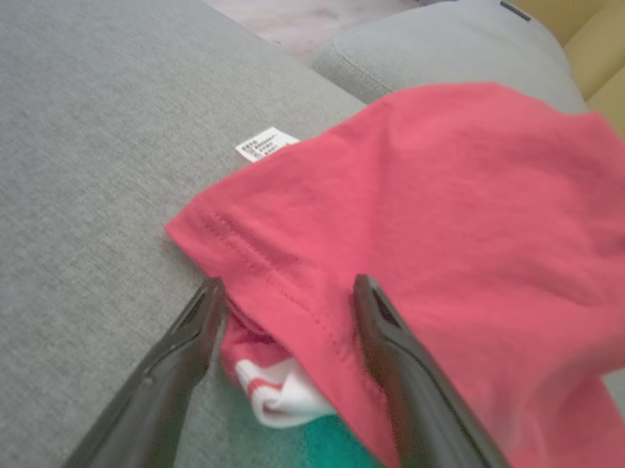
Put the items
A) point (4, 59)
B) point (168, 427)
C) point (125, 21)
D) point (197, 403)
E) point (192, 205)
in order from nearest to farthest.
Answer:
point (168, 427)
point (197, 403)
point (192, 205)
point (4, 59)
point (125, 21)

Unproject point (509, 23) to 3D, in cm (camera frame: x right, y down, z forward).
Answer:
(64.5, -69.4, 113.7)

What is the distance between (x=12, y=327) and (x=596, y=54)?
1.912 metres

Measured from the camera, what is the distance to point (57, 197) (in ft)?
0.343

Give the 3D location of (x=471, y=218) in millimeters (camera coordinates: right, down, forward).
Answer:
(53, -5, 114)

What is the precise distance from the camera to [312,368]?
0.082 meters

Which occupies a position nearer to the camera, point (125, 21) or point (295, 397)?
point (295, 397)

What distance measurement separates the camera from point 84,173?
0.375 feet

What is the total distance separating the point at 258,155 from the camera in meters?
0.136

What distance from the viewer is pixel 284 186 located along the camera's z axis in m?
0.118

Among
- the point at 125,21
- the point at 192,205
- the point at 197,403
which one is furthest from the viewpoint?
the point at 125,21

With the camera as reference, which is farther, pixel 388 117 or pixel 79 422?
pixel 388 117

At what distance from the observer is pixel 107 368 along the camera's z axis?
0.081 metres

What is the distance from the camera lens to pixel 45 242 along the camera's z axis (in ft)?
0.308

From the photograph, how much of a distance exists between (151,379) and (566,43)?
2735mm

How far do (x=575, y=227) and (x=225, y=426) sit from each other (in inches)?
4.82

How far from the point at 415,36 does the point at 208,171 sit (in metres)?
0.548

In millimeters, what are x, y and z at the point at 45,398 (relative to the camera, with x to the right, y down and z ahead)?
(-68, 42, 71)

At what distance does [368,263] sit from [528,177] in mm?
62

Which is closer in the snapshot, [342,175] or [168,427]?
[168,427]

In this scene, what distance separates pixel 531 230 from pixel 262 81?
0.181m

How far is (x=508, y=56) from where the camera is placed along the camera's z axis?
0.714 meters

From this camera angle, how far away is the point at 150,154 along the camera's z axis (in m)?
0.133
